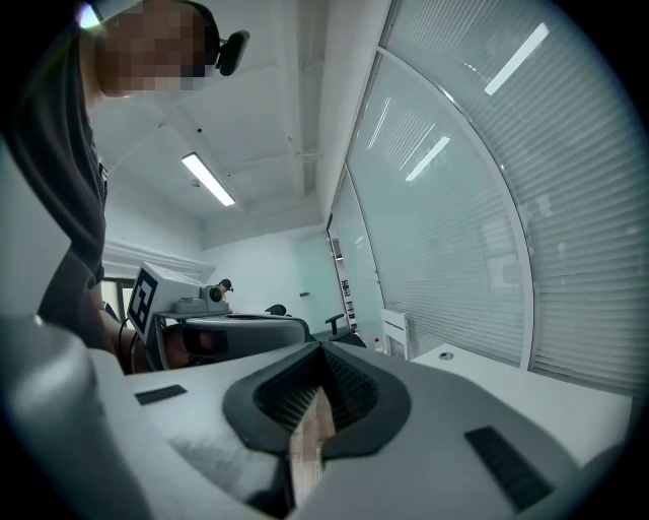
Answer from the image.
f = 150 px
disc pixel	(447, 355)
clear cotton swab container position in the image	not visible
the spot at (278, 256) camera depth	3.4 m
